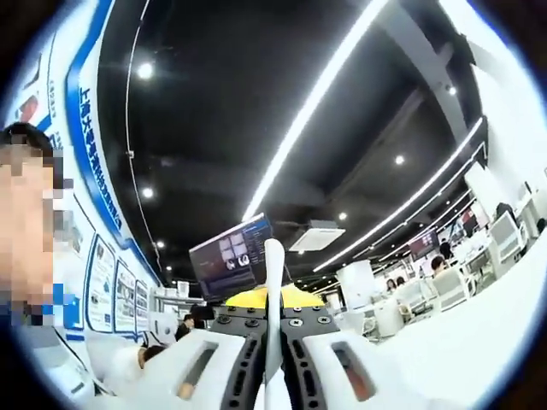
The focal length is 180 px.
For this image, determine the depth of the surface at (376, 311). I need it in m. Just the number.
2.69
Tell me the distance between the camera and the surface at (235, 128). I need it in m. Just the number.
2.03
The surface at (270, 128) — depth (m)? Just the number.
2.10
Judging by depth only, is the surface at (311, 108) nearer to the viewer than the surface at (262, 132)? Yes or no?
Yes.
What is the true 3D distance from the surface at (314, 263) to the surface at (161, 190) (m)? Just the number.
4.43
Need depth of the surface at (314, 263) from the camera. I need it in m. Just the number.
5.11
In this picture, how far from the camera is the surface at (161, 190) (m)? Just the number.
2.46
